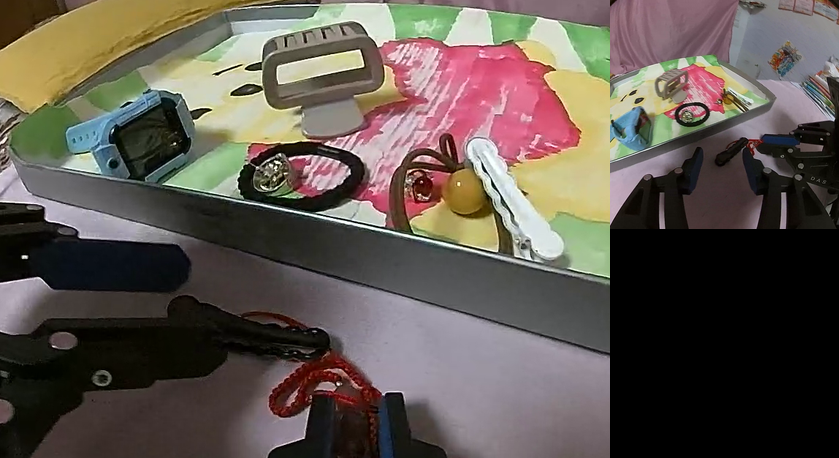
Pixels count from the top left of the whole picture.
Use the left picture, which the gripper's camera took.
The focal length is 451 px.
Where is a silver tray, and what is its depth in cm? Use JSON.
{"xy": [420, 284], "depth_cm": 14.3}
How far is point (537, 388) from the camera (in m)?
0.130
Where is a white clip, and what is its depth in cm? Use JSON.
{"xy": [511, 208], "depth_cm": 15.1}
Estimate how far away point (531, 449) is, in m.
0.118
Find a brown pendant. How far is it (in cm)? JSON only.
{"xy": [356, 431], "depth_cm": 12.3}
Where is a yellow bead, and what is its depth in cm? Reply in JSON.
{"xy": [460, 190], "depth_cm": 16.8}
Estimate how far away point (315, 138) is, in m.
0.223
